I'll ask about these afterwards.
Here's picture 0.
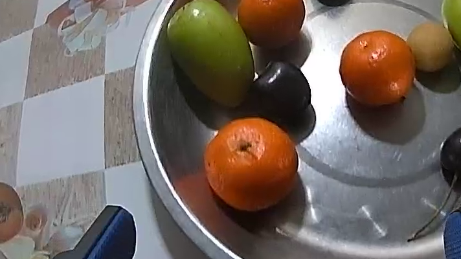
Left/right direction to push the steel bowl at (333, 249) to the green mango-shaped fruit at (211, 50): left.
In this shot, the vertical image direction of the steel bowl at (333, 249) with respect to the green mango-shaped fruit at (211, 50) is down.
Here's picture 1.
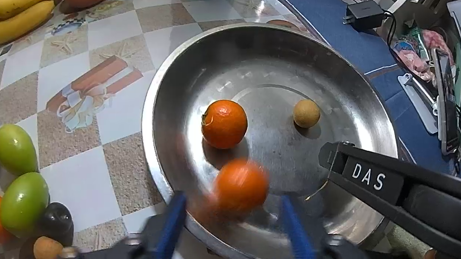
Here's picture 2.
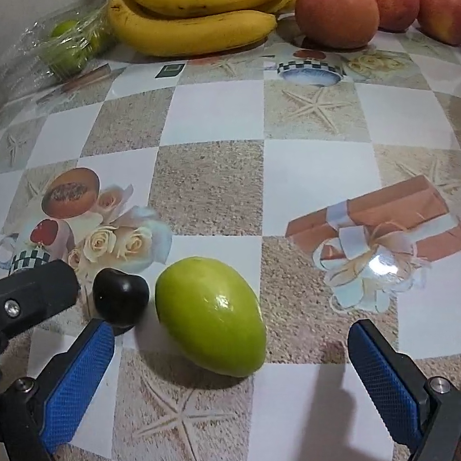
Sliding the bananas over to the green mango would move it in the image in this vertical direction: down.
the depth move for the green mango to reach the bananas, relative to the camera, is farther
